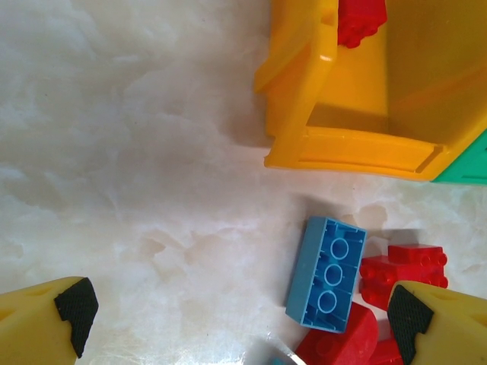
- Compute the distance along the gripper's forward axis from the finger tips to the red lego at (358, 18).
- 14.2cm
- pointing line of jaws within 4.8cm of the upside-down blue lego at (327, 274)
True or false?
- False
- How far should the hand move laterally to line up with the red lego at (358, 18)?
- Right by 7.3cm
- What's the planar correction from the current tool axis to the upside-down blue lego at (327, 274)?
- Right by 5.4cm, then down by 5.9cm
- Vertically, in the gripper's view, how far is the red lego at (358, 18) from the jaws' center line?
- Up by 8.4cm
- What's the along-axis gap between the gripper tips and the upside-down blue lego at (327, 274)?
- 7.3cm
